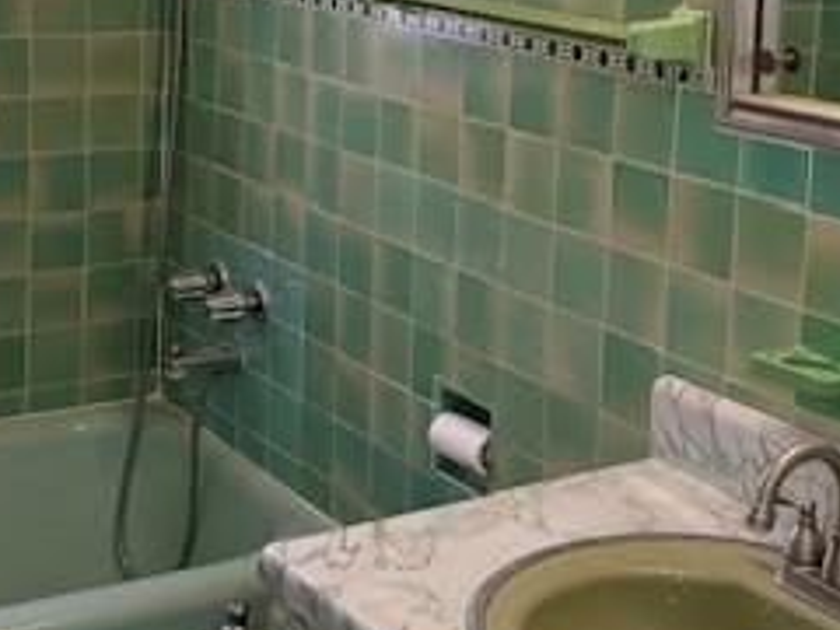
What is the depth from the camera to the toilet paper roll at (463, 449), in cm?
231.8
